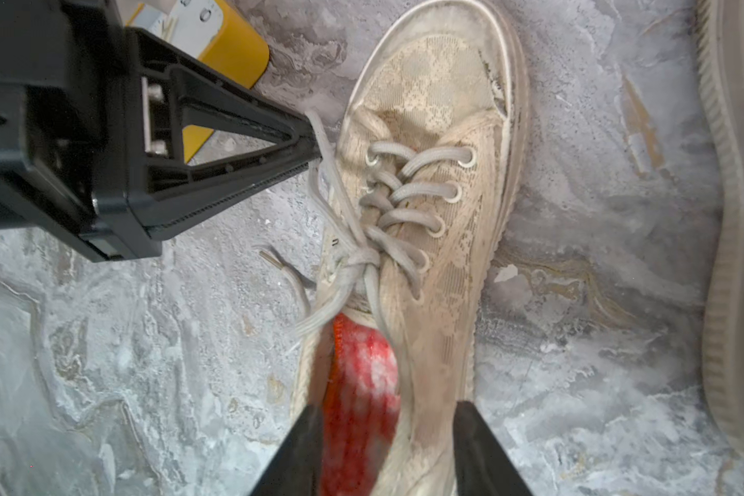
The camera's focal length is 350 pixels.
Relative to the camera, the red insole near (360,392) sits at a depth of 14 centimetres.
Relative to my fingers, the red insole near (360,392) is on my left.
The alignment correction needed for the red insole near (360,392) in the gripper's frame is 1 centimetre to the left and 3 centimetres down.
